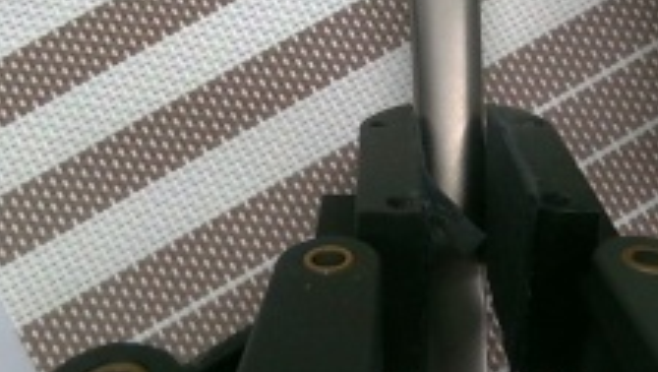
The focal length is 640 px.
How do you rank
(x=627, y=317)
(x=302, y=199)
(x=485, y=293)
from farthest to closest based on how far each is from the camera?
(x=302, y=199)
(x=485, y=293)
(x=627, y=317)

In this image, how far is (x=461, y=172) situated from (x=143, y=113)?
0.061 metres

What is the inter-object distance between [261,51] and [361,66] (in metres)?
0.019

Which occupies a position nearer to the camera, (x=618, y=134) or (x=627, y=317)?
(x=627, y=317)

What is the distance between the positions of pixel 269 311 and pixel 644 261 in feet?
0.138

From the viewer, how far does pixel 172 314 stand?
0.392 ft

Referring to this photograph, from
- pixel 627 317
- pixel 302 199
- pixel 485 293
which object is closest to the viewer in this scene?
pixel 627 317

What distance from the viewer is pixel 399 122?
0.096 m

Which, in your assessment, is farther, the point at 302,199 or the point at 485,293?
the point at 302,199

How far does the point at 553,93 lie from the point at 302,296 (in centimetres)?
7.3

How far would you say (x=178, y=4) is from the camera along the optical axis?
0.121 meters

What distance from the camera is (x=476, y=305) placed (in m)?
0.096

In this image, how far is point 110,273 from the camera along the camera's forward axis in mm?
120

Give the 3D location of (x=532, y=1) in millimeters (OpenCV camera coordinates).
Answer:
(39, -35, 117)

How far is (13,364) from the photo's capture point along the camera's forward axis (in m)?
0.121

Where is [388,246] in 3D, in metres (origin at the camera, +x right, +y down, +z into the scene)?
(0.007, 0.007, 0.075)

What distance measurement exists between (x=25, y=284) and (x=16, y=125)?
2.9cm

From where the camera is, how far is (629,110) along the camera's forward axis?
0.115 meters

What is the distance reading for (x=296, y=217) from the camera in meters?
0.119

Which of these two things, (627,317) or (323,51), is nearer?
(627,317)

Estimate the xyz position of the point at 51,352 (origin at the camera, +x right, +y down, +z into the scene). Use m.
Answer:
(-0.049, 0.030, 0.120)

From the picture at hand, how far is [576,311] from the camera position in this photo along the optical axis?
0.075 metres

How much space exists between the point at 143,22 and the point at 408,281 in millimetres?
76
